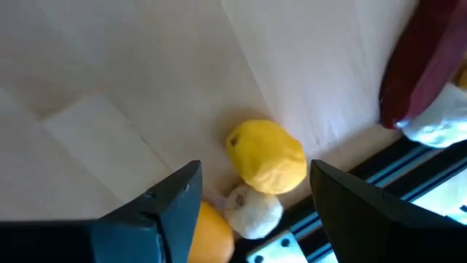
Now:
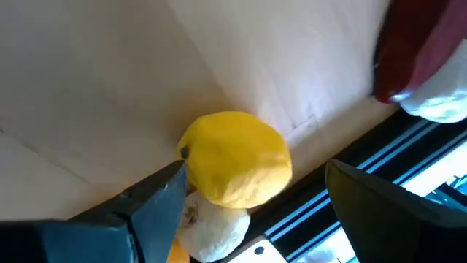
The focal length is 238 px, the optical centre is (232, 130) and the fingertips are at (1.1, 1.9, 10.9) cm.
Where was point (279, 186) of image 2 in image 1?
[297, 179]
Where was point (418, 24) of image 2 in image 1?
[411, 72]
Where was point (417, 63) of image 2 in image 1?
[412, 99]
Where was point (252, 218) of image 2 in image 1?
[284, 210]
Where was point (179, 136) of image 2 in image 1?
[230, 133]
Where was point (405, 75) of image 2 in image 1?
[404, 107]
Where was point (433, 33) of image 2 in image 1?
[421, 78]
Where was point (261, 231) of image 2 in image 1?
[288, 226]
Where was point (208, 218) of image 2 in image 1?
[253, 202]
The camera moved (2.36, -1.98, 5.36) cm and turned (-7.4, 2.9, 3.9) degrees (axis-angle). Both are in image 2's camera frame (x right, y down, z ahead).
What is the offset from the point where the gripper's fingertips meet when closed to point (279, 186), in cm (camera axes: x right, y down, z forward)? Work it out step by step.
In image 1: (297, 179)
Lens distortion: small
Corrected for the turn = (297, 179) rotated by (7.4, -2.9, -3.9) degrees = (285, 143)
Parallax in y = 143 - 186 = -43 px
Pixels from centre = 143 - 130 = 13 px
Depth = (focal length × move down - pixels from centre × move ahead) / parallax = (238 × (-1.98) - 13 × 5.36) / (-43) = (-471.24 - 69.68) / (-43) = -540.92 / (-43) = 12.6 cm
Right of the camera = (x - centre x) × depth / focal length = (279 - 232) × 12.6 / 238 = 2.5 cm
Down from the camera = (y - centre y) × depth / focal length = (186 - 130) × 12.6 / 238 = 3.0 cm
Offset = (right, down, depth) - fingertips = (2.5, 3.0, 12.6) - (1.1, 1.9, 10.9) = (1.4, 1.1, 1.7) cm
Would closing now pinch that exact spot? maybe
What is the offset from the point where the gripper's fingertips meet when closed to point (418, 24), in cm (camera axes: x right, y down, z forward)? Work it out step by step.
In image 1: (411, 72)
Lens distortion: small
Corrected for the turn = (411, 72) rotated by (7.4, -2.9, -3.9) degrees = (395, 29)
Parallax in x = 395 - 418 = -23 px
Pixels from centre = 395 - 232 = 163 px
Depth = (focal length × move right - pixels from centre × move ahead) / parallax = (238 × 2.36 - 163 × 5.36) / (-23) = (561.68 - 873.68) / (-23) = -312 / (-23) = 13.6 cm
Right of the camera ≈ 10.8 cm
Down from the camera ≈ -6.1 cm
Offset = (right, down, depth) - fingertips = (10.8, -6.1, 13.6) - (1.1, 1.9, 10.9) = (9.7, -8.0, 2.7) cm
Would closing now pinch that exact spot? no
